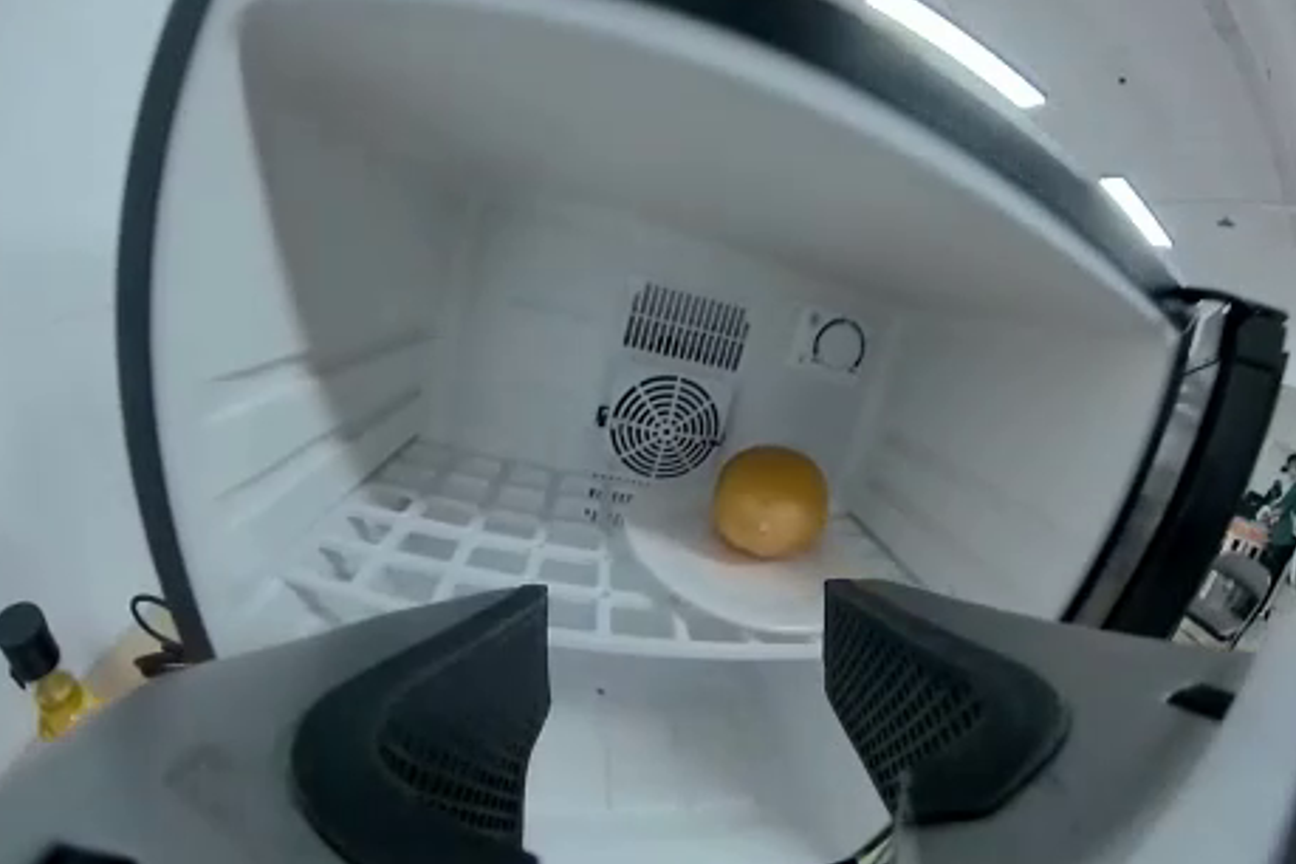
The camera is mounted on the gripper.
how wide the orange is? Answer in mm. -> 64mm
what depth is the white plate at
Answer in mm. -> 208mm
